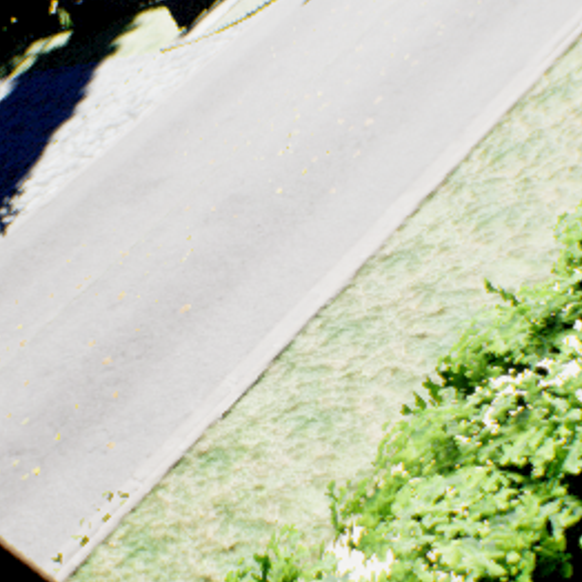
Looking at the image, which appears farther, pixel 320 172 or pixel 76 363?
pixel 320 172

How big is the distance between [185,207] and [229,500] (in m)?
5.99

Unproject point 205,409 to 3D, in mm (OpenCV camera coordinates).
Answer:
(-860, 1197, 6932)

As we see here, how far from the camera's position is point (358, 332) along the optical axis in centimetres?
655

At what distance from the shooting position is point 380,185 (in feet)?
28.1

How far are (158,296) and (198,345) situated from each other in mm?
1527

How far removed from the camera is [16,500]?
7239 mm

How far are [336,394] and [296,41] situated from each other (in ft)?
31.9

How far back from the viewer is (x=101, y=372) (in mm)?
8384

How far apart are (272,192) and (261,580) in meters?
7.27

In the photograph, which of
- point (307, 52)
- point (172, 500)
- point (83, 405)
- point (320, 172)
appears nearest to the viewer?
point (172, 500)

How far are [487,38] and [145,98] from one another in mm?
8552

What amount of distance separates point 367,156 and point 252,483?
4958 mm

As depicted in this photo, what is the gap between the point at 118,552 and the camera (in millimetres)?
5821

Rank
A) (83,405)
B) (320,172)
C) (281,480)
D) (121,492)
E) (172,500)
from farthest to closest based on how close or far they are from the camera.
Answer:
(320,172) → (83,405) → (121,492) → (172,500) → (281,480)

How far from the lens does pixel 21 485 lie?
7.41 metres

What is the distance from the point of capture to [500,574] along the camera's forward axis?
2470 mm

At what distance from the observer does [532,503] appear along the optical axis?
8.55 ft

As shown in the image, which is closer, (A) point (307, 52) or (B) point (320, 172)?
(B) point (320, 172)

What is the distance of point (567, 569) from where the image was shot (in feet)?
8.12

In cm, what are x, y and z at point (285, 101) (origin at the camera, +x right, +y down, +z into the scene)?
(-13, -307, 1201)

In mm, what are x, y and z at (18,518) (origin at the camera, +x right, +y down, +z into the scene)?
(-2814, 2360, 6993)
